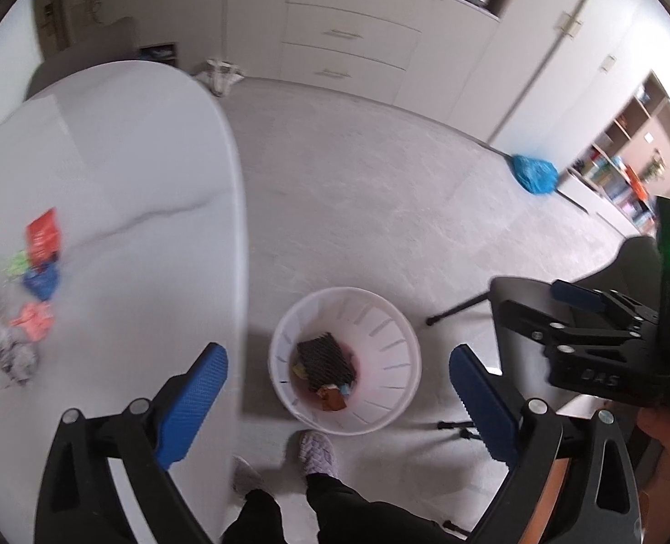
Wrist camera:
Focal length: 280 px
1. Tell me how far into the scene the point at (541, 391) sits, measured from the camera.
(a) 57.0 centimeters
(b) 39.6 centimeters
(a)
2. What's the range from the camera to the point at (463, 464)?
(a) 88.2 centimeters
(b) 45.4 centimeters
(a)
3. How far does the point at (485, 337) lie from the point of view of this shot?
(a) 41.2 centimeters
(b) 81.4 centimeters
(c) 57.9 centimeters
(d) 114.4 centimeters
(d)
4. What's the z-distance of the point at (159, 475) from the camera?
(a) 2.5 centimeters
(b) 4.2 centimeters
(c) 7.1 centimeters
(b)
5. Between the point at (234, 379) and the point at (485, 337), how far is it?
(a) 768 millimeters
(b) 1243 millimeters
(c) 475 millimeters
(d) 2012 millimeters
(b)
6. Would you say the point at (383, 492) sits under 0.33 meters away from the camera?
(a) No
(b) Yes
(a)
